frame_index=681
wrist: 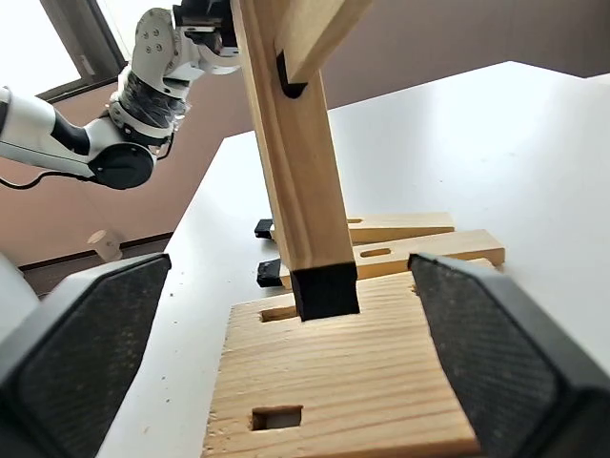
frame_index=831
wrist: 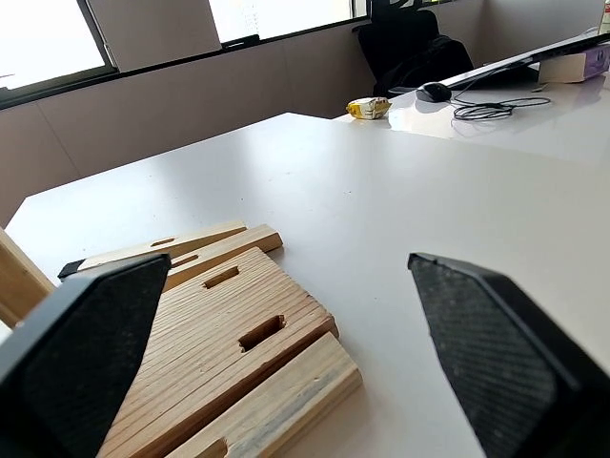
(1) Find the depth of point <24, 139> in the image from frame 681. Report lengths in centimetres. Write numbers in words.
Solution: thirty-three centimetres
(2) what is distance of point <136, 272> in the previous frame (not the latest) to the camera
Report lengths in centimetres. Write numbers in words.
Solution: eight centimetres
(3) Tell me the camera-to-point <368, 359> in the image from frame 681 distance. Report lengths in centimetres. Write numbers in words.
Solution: twenty centimetres
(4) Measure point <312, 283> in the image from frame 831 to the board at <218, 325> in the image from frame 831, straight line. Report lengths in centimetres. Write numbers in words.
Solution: ten centimetres
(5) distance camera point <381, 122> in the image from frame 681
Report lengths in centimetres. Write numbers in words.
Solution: sixty-one centimetres
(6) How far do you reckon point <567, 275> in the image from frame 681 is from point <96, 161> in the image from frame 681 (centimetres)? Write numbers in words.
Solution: fifty-two centimetres
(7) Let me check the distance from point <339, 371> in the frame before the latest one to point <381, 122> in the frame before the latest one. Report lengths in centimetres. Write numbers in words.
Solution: fifty-six centimetres
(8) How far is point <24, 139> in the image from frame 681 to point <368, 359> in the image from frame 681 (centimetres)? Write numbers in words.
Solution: forty-three centimetres
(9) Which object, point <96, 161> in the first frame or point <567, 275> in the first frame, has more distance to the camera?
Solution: point <96, 161> in the first frame
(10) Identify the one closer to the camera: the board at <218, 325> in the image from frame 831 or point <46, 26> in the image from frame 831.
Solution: the board at <218, 325> in the image from frame 831
